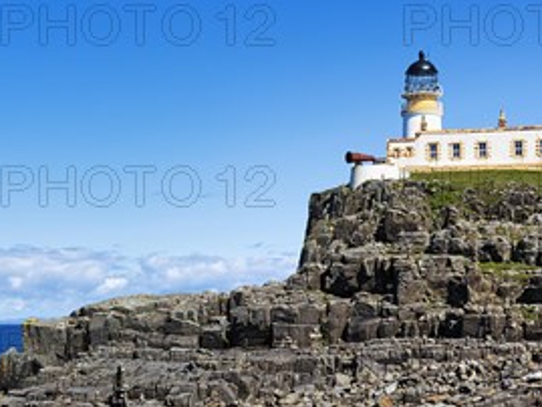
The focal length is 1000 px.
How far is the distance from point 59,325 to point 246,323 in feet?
51.1

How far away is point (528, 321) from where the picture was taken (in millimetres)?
64879

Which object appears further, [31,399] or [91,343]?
[91,343]

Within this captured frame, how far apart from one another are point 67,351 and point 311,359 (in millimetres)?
21280

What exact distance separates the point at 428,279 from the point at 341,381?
1848cm

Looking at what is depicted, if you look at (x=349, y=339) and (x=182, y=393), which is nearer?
(x=182, y=393)

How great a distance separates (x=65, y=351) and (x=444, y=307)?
27636mm

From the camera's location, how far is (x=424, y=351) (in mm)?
60788

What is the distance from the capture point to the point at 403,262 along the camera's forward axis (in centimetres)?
7407

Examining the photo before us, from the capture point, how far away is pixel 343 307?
228 ft

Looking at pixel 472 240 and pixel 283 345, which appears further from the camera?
pixel 472 240

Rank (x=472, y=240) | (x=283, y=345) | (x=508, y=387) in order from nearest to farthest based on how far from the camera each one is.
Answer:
1. (x=508, y=387)
2. (x=283, y=345)
3. (x=472, y=240)

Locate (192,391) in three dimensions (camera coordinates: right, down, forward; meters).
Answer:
(-4.27, 10.27, 53.54)

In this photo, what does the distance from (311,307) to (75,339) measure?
17.9 metres

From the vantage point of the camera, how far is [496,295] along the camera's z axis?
71316mm

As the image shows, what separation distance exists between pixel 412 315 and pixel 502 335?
6858mm

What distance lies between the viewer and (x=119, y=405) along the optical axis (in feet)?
169

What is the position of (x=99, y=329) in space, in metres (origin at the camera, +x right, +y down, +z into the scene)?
(-12.58, 9.25, 72.11)

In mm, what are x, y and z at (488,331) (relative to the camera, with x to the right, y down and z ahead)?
(13759, 8169, 63872)

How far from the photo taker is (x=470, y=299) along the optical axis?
7027cm

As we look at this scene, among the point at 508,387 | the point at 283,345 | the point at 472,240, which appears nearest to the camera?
the point at 508,387

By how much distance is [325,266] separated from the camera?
263 feet

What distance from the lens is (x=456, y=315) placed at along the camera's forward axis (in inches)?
2608
